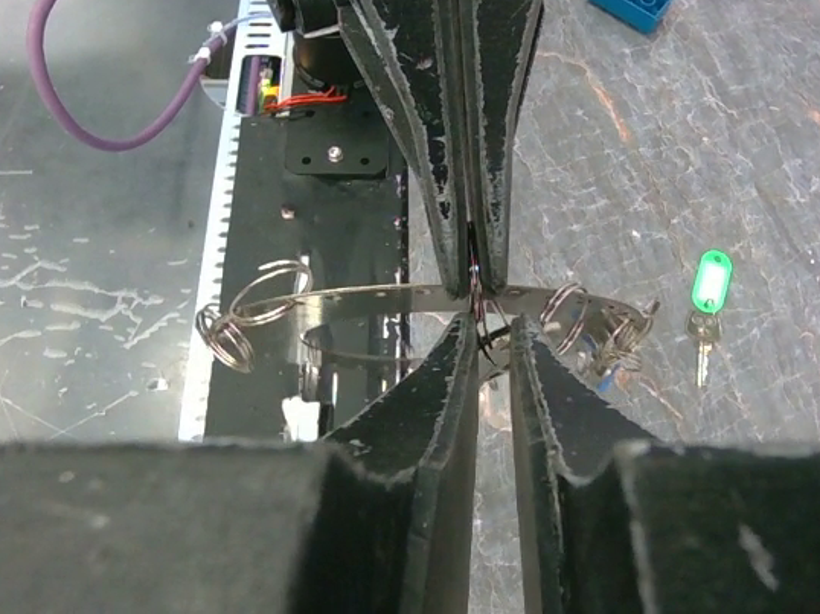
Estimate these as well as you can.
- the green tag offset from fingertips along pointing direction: 0.200m.
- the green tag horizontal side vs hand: Right.
